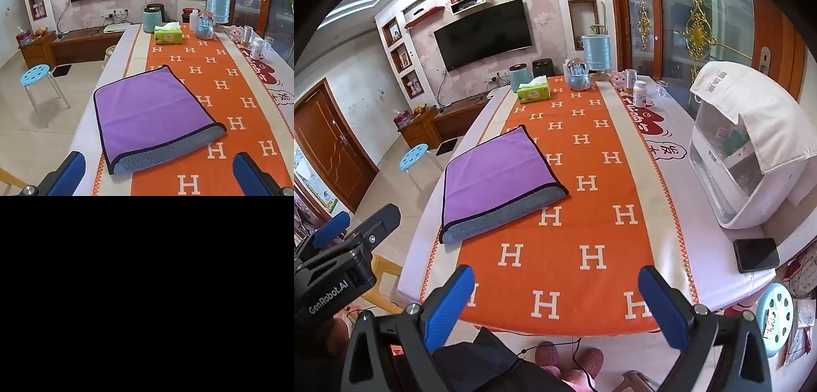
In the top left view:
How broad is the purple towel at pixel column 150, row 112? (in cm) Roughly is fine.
30 cm
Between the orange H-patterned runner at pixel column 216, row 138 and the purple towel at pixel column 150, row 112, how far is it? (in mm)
192 mm
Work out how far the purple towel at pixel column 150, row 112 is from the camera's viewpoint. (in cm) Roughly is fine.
49 cm
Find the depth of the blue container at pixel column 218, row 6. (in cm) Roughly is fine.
86 cm
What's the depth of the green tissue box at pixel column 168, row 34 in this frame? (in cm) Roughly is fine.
80 cm
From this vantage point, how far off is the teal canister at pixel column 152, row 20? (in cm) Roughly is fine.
90 cm
